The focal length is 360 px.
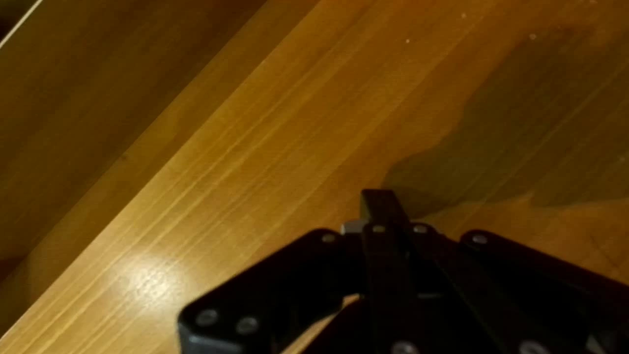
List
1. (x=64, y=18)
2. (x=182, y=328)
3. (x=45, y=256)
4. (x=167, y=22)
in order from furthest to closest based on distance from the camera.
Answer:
1. (x=45, y=256)
2. (x=167, y=22)
3. (x=64, y=18)
4. (x=182, y=328)

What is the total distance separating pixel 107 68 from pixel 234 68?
0.16 meters

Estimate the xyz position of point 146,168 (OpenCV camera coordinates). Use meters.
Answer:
(-0.221, -0.011, 0.474)

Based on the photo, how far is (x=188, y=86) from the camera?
0.51 meters

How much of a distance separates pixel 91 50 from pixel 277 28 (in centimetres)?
22.6

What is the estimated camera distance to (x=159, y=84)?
1.623ft

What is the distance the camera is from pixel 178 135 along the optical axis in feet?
1.53

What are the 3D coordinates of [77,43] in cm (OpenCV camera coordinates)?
(-27.9, -15.7, 42.3)

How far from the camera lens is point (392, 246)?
0.374 ft

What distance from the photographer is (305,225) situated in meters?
0.18

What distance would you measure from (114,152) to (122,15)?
0.613 ft

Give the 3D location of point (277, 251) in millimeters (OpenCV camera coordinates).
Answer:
(-12, 23, 113)

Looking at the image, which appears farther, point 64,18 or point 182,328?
point 64,18

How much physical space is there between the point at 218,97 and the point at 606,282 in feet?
1.42

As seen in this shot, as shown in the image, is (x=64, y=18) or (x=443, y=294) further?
(x=64, y=18)

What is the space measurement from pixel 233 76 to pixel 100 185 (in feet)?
0.82

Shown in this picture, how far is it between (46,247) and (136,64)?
11.72 inches

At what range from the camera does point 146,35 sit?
1.489 ft

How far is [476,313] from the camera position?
81 mm

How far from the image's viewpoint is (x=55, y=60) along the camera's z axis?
0.42 m

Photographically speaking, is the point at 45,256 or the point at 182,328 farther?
the point at 45,256

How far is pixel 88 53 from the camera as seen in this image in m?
0.43

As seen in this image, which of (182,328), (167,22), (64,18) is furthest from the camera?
(167,22)
